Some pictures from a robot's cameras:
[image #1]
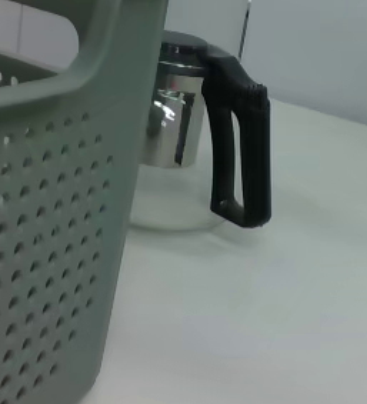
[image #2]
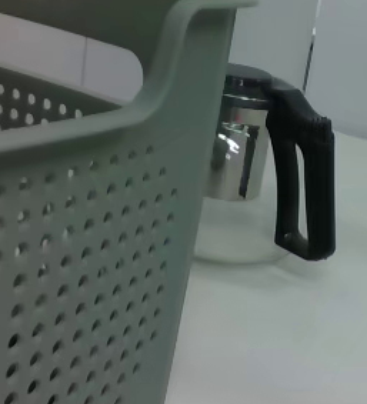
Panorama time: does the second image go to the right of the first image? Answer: no
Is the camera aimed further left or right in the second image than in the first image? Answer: left
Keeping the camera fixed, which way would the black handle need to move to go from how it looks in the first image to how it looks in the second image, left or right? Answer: right
